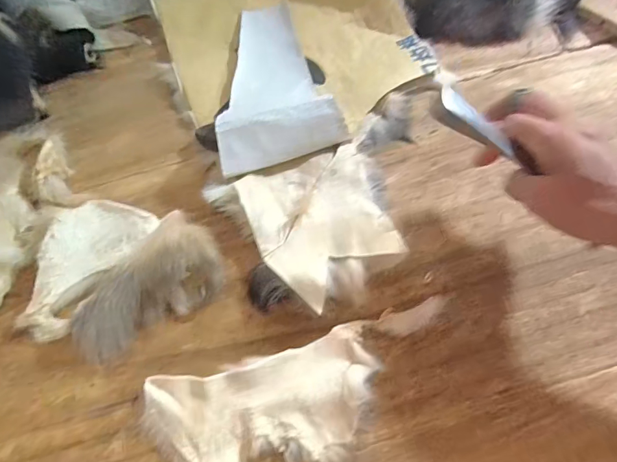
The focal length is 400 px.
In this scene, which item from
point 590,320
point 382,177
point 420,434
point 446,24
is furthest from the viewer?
point 446,24

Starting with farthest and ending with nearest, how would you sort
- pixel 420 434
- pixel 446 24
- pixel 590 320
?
pixel 446 24, pixel 590 320, pixel 420 434

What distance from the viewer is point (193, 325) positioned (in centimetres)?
32.7

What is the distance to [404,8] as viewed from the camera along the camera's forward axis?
46.7 centimetres

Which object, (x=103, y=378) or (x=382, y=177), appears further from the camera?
(x=382, y=177)

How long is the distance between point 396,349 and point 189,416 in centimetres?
16.1

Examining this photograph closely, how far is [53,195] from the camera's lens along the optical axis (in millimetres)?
384

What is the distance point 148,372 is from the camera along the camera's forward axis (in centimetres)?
31.5

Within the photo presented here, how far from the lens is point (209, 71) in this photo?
1.524 feet

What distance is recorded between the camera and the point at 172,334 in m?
0.32

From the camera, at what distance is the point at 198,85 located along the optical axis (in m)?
0.46

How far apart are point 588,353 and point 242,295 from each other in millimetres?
272

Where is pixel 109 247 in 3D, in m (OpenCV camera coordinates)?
(-0.178, 0.015, 0.356)

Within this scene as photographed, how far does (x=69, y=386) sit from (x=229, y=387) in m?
0.13

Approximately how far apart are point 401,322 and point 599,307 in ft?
0.52

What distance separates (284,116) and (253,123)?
29 millimetres

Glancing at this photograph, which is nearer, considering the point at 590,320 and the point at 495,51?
the point at 590,320

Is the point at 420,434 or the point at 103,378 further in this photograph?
the point at 103,378

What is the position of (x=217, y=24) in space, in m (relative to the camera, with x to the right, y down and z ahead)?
(-0.113, -0.257, 0.493)

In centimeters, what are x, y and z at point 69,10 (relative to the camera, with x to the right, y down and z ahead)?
(-29.9, -27.6, 49.7)

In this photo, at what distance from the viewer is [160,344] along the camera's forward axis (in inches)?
12.68

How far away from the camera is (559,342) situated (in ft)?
0.99

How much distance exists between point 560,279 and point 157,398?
1.082 ft
